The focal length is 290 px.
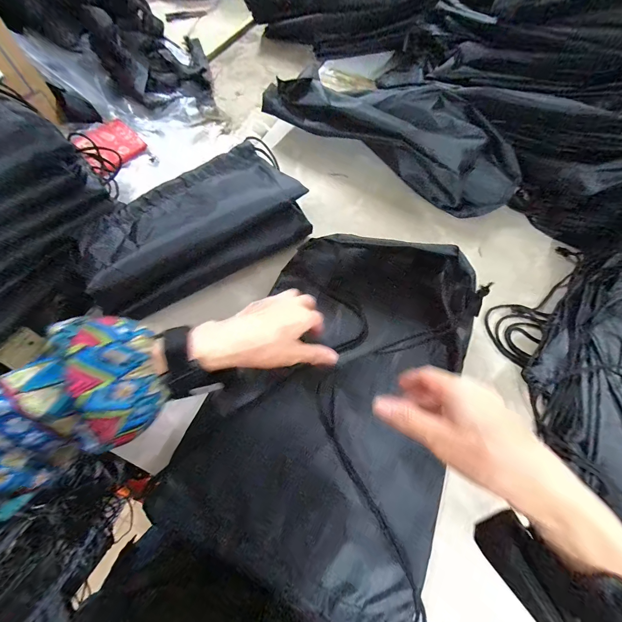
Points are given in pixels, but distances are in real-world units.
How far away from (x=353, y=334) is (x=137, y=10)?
0.83 metres

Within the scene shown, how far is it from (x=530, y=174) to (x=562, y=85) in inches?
4.45

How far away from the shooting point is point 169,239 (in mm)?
354

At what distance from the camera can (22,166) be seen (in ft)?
1.12

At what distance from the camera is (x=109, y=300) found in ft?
1.11

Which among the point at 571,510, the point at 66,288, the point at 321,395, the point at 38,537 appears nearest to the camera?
the point at 571,510

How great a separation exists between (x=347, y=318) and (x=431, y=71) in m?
0.50

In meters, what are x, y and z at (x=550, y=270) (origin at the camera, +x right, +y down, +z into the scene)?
(0.369, -0.063, 0.450)

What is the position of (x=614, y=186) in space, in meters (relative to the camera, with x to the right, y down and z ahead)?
(0.431, -0.177, 0.415)

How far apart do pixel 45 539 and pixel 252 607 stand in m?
0.45

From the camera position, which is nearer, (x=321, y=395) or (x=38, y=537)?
(x=321, y=395)

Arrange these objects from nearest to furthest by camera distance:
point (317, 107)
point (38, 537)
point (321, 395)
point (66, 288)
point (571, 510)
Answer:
point (571, 510) < point (321, 395) < point (66, 288) < point (317, 107) < point (38, 537)

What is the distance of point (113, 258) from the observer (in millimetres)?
343

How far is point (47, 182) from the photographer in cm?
35.5

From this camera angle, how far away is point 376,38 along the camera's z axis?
0.62m

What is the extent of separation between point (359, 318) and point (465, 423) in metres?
0.21

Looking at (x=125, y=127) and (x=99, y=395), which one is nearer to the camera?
(x=99, y=395)

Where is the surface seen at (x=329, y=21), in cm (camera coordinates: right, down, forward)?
(3.9, -60.9, 61.6)

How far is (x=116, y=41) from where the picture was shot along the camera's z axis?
57.3cm

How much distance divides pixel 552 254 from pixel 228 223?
49.6cm

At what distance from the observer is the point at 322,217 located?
1.558 ft

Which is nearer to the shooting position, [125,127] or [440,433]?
[440,433]

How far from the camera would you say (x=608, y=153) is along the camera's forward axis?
15.97 inches
